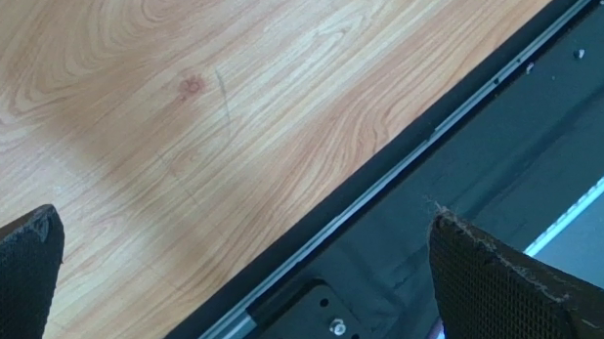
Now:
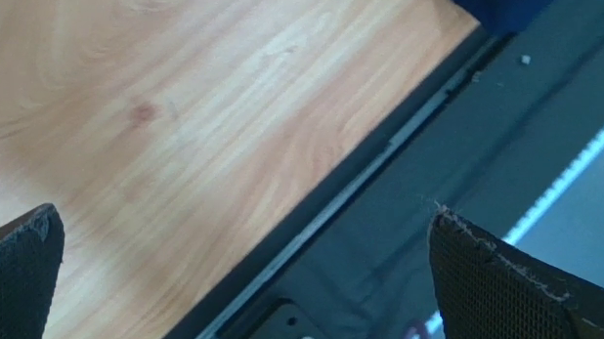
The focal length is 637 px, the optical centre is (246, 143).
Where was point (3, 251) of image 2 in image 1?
on the gripper
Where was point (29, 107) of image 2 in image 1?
[79, 74]
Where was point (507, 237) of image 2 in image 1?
[543, 233]
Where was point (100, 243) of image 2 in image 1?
[140, 214]
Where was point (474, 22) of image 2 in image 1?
[532, 12]
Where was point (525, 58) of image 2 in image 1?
[580, 52]
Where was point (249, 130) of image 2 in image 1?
[296, 109]
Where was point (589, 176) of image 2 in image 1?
out of view
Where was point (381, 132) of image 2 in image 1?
[428, 119]
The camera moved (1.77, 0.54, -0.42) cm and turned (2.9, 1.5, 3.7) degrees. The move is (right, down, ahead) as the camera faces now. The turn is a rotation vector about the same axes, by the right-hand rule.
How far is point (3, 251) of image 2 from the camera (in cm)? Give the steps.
Match in image 1: it moves with the camera, so can't triangulate
Estimated depth ≈ 11.5 cm
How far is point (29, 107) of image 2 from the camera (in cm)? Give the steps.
Match in image 1: (79, 74)
Lens distortion: small
Without the rotation = (79, 74) rotated by (-2.9, -1.5, -3.7) degrees = (59, 118)
Parallax in x = 59 − 29 = 30 px
Pixels from centre = 59 − 246 = -187 px
Depth = (focal length × move right − pixels from centre × move ahead) / parallax = (637 × 1.77 − (-187) × (-0.42)) / 30 = (1127.49 − 78.54) / 30 = 1048.95 / 30 = 35.0 cm
